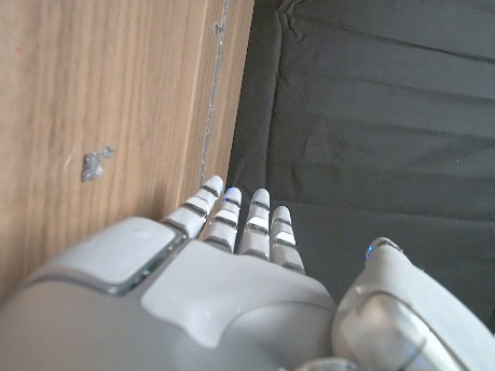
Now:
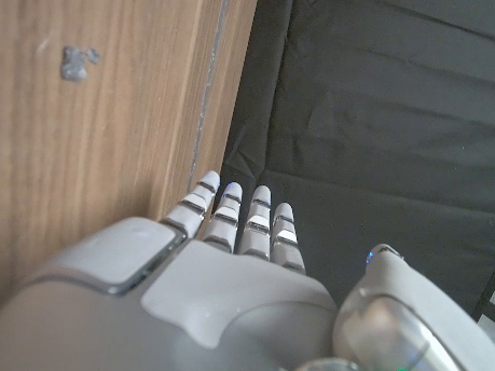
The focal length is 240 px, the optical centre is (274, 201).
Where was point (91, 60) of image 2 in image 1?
[106, 156]
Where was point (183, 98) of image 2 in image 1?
[186, 154]
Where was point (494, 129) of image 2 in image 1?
[486, 141]
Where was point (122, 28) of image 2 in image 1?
[131, 119]
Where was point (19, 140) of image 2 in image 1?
[48, 248]
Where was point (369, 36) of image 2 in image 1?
[355, 65]
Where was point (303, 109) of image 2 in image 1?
[299, 138]
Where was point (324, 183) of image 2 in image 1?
[324, 207]
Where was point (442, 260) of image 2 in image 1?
[450, 273]
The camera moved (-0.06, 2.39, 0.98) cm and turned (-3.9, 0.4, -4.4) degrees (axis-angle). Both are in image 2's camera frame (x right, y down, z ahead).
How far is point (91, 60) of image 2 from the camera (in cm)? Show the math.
Match in image 1: (106, 156)
Lens distortion: small, but non-square pixels can throw off triangulation
Estimated depth ≈ 10.9 cm
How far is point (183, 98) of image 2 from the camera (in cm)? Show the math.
Match in image 1: (186, 154)
Lens distortion: small, but non-square pixels can throw off triangulation
Estimated depth ≈ 23.1 cm
